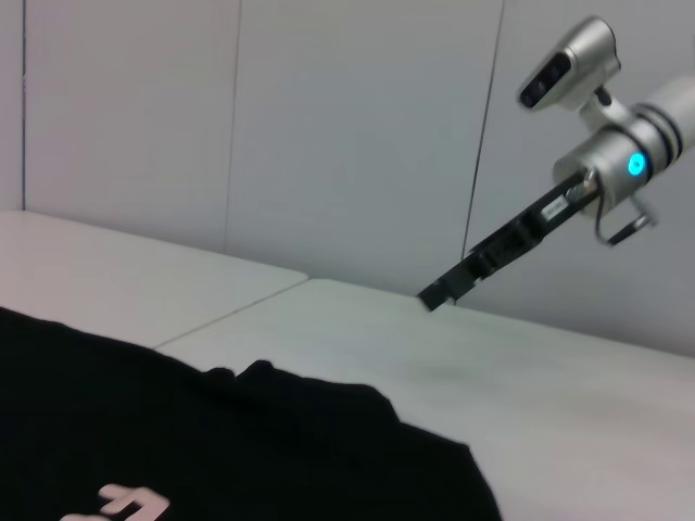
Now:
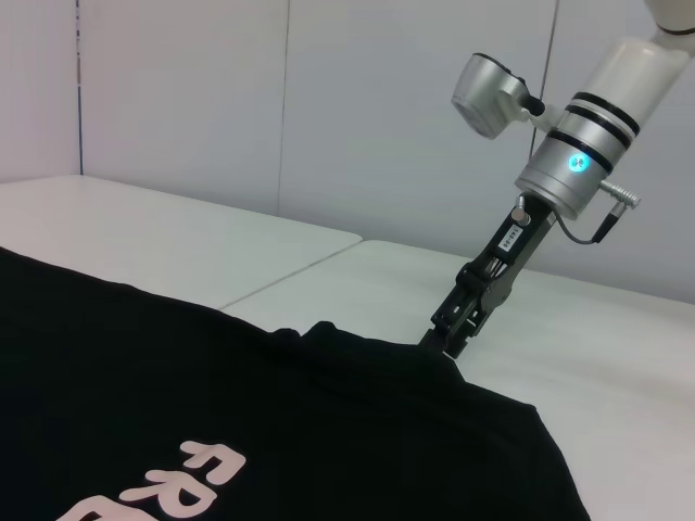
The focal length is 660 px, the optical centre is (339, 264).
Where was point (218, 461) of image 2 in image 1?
[139, 506]
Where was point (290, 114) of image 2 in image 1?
[238, 153]
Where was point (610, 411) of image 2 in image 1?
[542, 451]
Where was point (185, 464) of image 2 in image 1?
[103, 509]
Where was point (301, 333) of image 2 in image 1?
[236, 373]
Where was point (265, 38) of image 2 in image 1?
[214, 79]
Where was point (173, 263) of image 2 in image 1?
[110, 300]
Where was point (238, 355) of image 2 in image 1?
[170, 395]
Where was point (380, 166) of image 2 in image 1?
[327, 206]
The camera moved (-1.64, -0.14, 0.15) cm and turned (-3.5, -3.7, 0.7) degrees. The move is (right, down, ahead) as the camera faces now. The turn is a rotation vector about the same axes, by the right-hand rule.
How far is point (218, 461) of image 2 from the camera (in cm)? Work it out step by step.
Match in image 1: (139, 506)
Lens distortion: small
Corrected for the turn = (139, 506) rotated by (3.5, 3.7, -0.7) degrees = (191, 460)
Parallax in x = 191 − 218 = -27 px
Pixels from centre = 191 − 339 = -148 px
Depth = (focal length × move right − pixels from centre × move ahead) / parallax = (660 × (-1.64) − (-148) × 0.15) / (-27) = (-1082.4 − (-22.2)) / (-27) = -1060.2 / (-27) = 39.3 cm
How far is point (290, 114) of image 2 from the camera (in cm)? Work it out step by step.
Match in image 1: (238, 153)
Lens distortion: small
Corrected for the turn = (238, 153) rotated by (3.5, 3.7, -0.7) degrees = (279, 113)
Parallax in x = 279 − 290 = -11 px
Pixels from centre = 279 − 339 = -60 px
Depth = (focal length × move right − pixels from centre × move ahead) / parallax = (660 × (-1.64) − (-60) × 0.15) / (-11) = (-1082.4 − (-9)) / (-11) = -1073.4 / (-11) = 97.6 cm
